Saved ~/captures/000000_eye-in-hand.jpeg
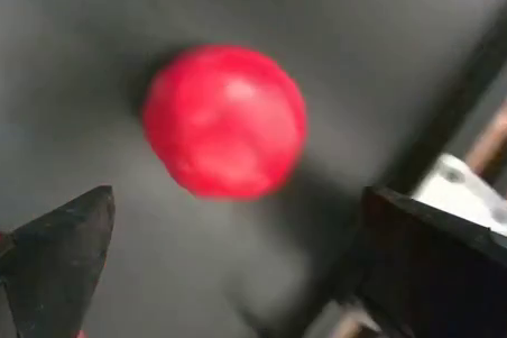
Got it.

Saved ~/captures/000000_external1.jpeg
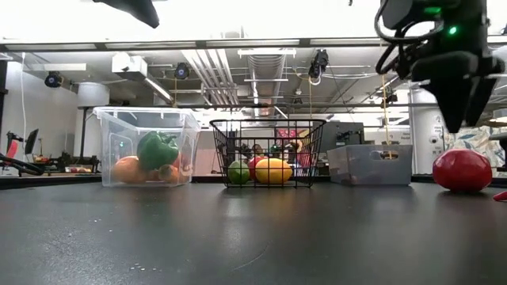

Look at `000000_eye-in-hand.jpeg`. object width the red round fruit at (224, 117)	72mm
